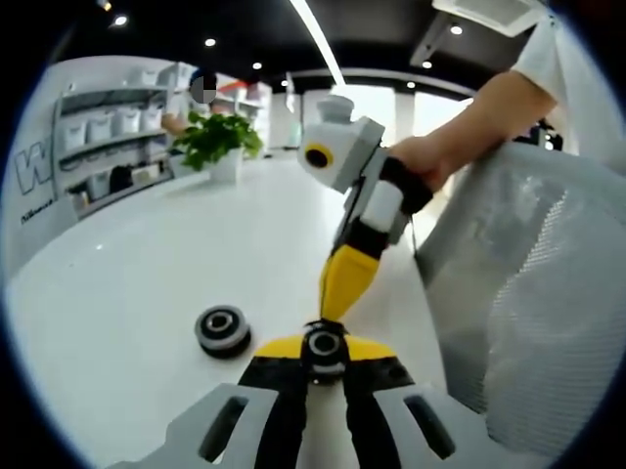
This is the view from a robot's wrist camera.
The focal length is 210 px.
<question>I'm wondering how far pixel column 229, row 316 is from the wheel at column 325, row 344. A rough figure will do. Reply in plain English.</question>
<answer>Straight line: 7 cm.</answer>
